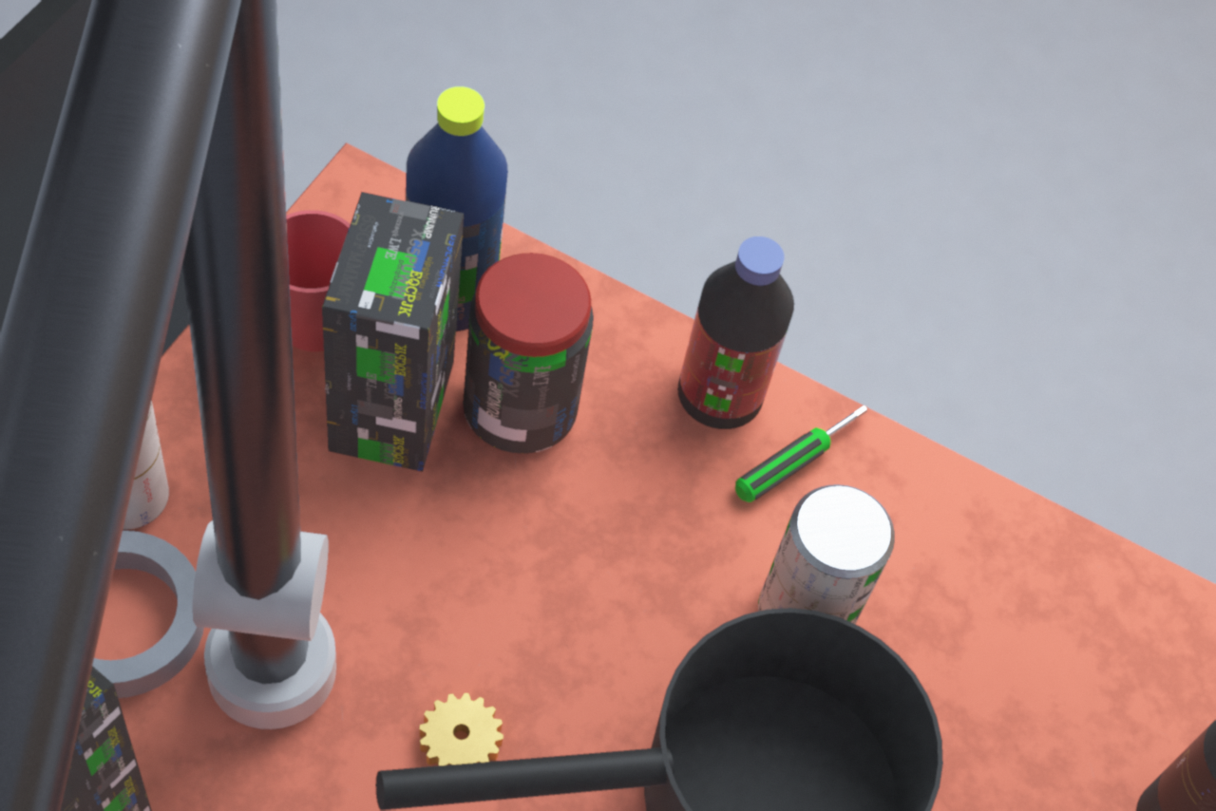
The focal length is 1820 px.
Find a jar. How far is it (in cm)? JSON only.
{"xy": [526, 352], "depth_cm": 116.4}
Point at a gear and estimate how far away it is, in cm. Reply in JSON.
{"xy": [455, 722], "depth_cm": 114.5}
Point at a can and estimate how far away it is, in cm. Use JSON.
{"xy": [830, 554], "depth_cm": 111.4}
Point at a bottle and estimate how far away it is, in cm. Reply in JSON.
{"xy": [736, 337], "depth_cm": 120.3}
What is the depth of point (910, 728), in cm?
112.7
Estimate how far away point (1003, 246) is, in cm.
228.2
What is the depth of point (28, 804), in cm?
46.8
